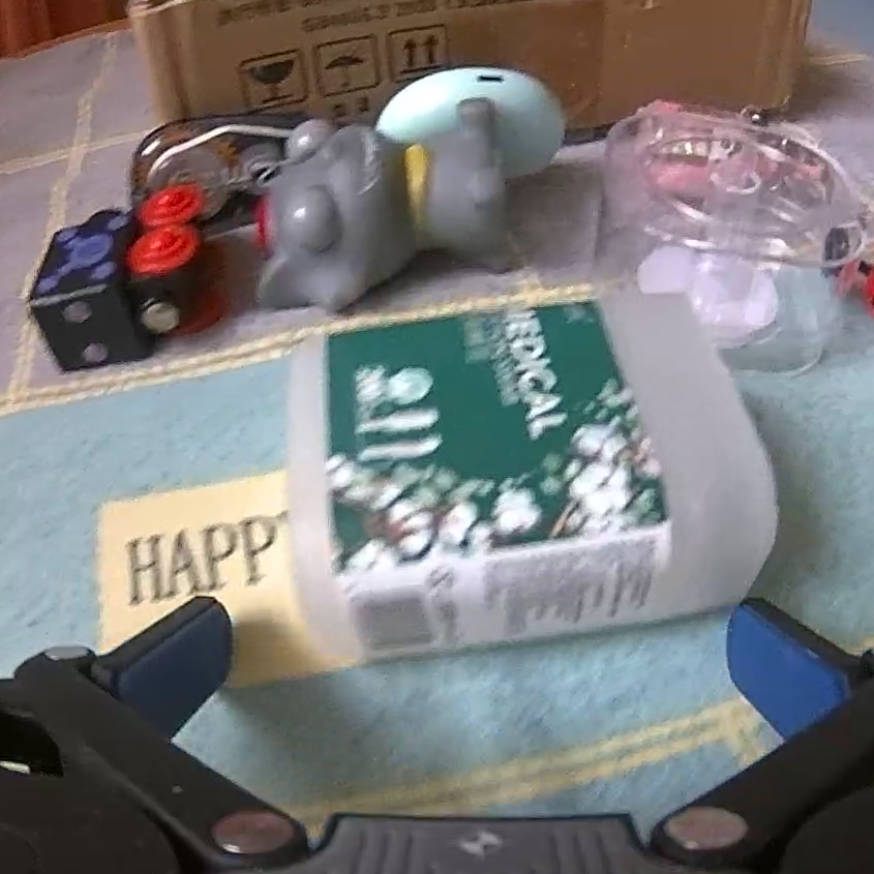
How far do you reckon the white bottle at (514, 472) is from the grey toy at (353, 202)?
10.0 centimetres
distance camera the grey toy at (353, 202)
19.0 centimetres
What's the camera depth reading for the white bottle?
12.4 centimetres
